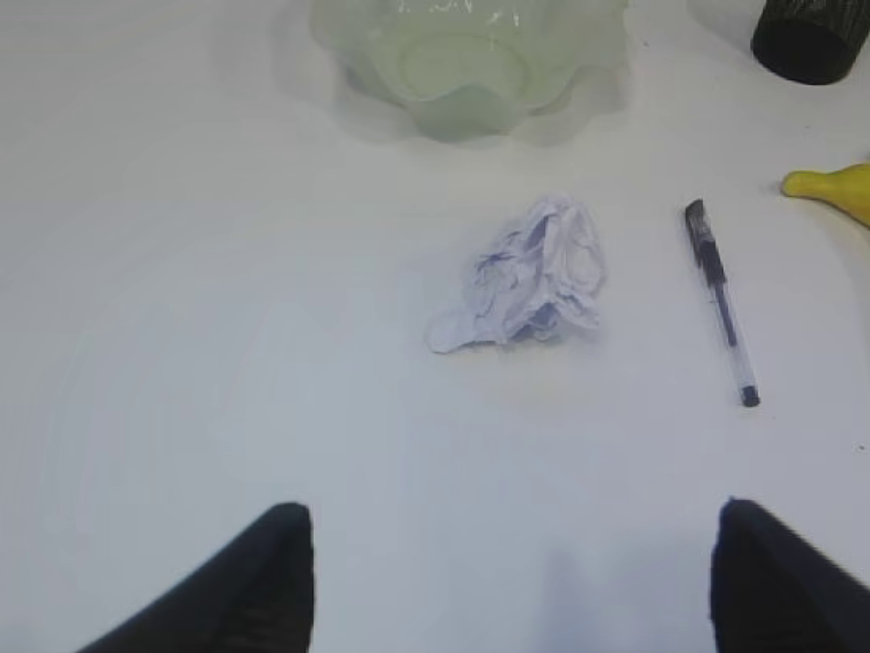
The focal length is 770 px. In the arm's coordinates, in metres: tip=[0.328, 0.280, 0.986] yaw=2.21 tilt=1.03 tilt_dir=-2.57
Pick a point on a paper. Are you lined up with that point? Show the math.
Paper: at (538, 279)
Spot straight below the gripper: below the image
Error right in the image ≈ 0.039 m
Error up in the image ≈ 0.234 m
Image right, in the arm's axes = (cos(yaw), sin(yaw)) = (cos(2.21), sin(2.21)) = (-0.597, 0.803)
Image up, in the arm's axes = (-sin(yaw), cos(yaw)) = (-0.803, -0.597)
Move = error right · image right + error up · image up = 0.039 · (-0.597, 0.803) + 0.234 · (-0.803, -0.597) = (-0.211, -0.108) m
Goal = tip + move = (0.328, 0.280) + (-0.211, -0.108) = (0.117, 0.172) m
Distance to move = √((-0.211)² + (-0.108)²) = 0.237 m
Lined up (within 0.02 m)? 0.237 ≥ 0.02, so no
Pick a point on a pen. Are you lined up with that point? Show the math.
Pen: at (706, 251)
Spot straight below the gripper: below the image
Error right in the image ≈ 0.145 m
Error up in the image ≈ 0.286 m
Image right, in the arm's axes = (cos(yaw), sin(yaw)) = (cos(2.21), sin(2.21)) = (-0.597, 0.803)
Image up, in the arm's axes = (-sin(yaw), cos(yaw)) = (-0.803, -0.597)
Move = error right · image right + error up · image up = 0.145 · (-0.597, 0.803) + 0.286 · (-0.803, -0.597) = (-0.316, -0.054) m
Goal = tip + move = (0.328, 0.280) + (-0.316, -0.054) = (0.012, 0.226) m
Distance to move = √((-0.316)² + (-0.054)²) = 0.321 m
Lined up (within 0.02 m)? 0.321 ≥ 0.02, so no
